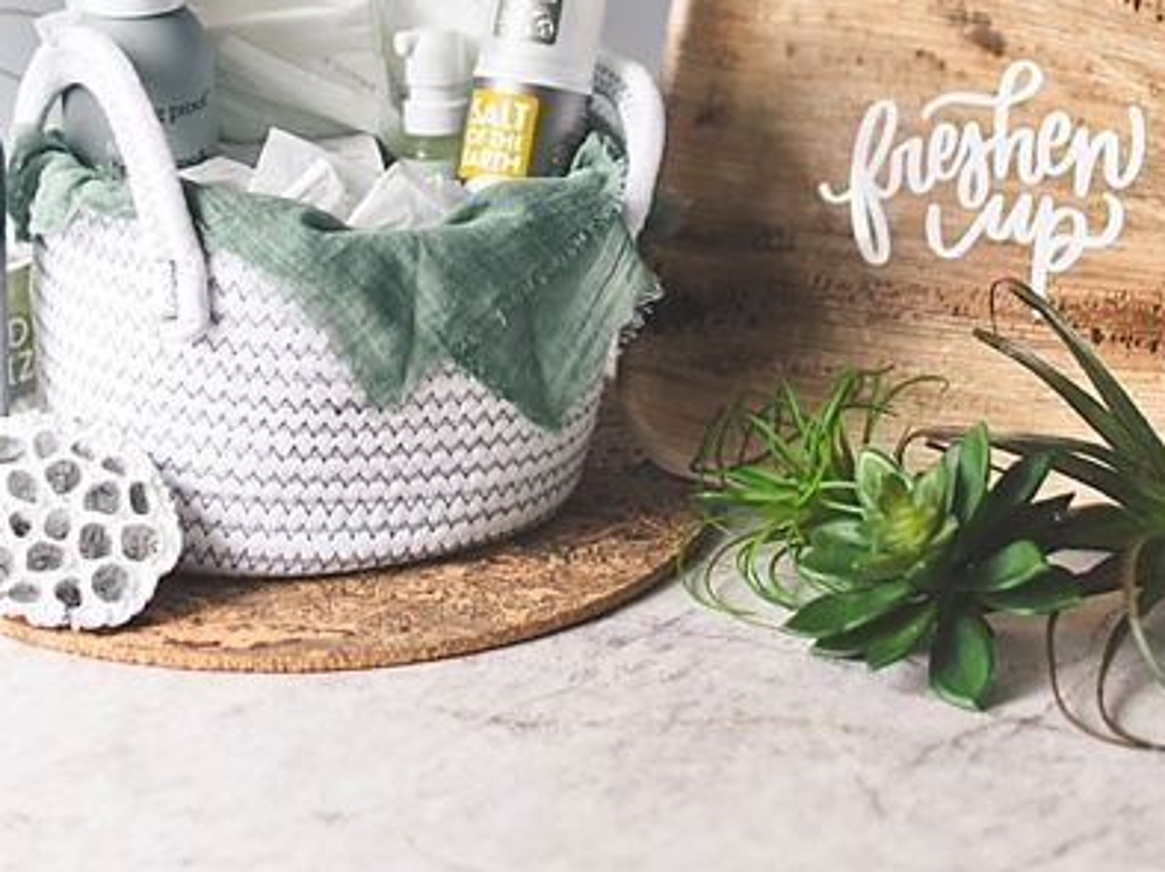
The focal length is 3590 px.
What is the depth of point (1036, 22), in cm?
134.9
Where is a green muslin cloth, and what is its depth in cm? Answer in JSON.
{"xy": [412, 282], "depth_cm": 119.8}
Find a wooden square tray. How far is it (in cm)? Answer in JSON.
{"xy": [971, 125], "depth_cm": 135.4}
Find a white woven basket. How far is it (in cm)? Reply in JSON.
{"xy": [276, 368], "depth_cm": 119.8}
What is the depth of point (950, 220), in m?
1.355
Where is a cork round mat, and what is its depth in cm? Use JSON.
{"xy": [400, 595], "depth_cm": 123.0}
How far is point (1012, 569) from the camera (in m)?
1.177
